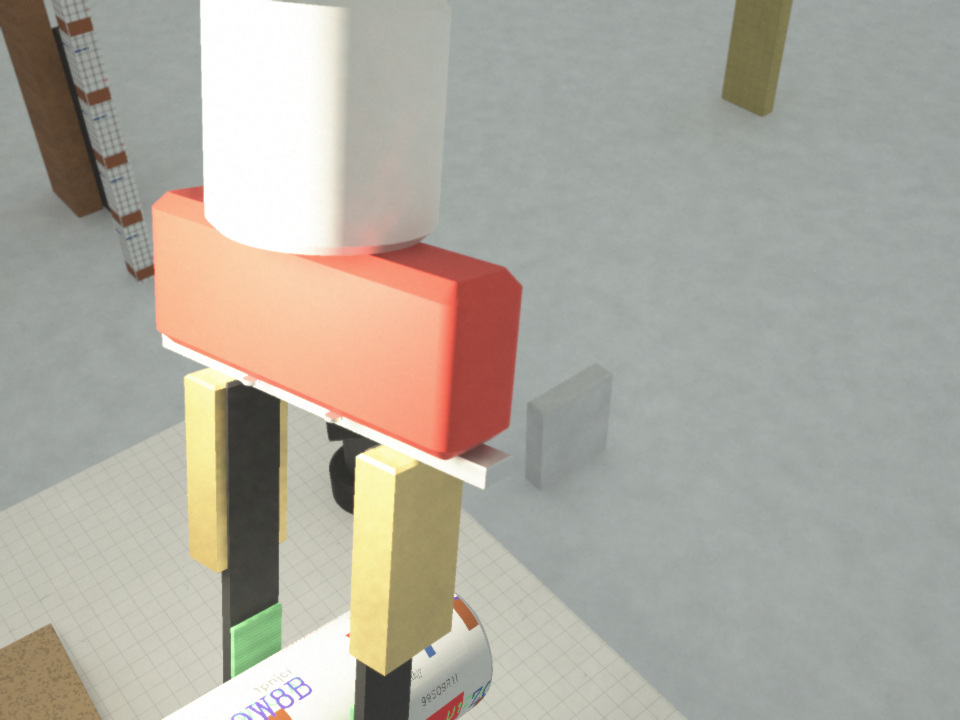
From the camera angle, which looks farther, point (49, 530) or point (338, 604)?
point (49, 530)

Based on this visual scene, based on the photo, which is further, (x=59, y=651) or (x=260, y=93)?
(x=59, y=651)

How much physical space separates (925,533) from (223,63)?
1.976m

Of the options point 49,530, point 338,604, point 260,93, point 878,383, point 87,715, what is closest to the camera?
point 260,93

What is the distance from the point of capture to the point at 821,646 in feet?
5.894

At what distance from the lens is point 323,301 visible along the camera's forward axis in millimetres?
276

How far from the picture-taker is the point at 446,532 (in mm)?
302

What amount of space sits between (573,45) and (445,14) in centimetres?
343.8

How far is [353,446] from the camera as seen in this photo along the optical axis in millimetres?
864

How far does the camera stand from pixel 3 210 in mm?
2835

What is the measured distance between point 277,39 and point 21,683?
0.628 meters

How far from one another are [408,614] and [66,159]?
2.665 m

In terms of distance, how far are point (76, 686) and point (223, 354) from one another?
0.516 m

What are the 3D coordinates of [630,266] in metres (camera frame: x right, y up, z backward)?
(0.368, 0.229, -2.613)

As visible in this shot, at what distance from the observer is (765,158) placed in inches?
117.68

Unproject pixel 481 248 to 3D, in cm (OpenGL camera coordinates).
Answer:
(0.4, 27.9, -267.8)

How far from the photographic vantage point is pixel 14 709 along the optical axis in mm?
715

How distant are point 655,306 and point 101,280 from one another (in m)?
1.335

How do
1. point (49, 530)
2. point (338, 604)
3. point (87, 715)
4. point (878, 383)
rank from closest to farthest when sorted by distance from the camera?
point (87, 715), point (338, 604), point (49, 530), point (878, 383)

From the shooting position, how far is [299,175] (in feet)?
0.834

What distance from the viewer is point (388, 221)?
265 mm

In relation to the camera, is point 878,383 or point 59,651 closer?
point 59,651

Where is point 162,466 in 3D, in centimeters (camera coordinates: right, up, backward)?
(-28.2, -9.5, -94.9)
